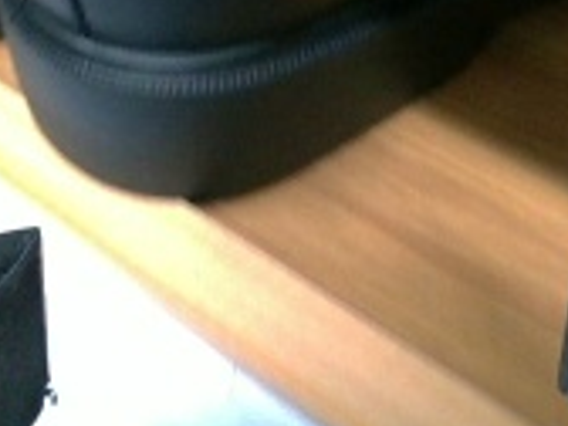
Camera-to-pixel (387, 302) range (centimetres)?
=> Around 14.7 cm.
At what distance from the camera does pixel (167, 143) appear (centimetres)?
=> Around 14.7 cm.
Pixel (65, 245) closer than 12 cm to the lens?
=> No.
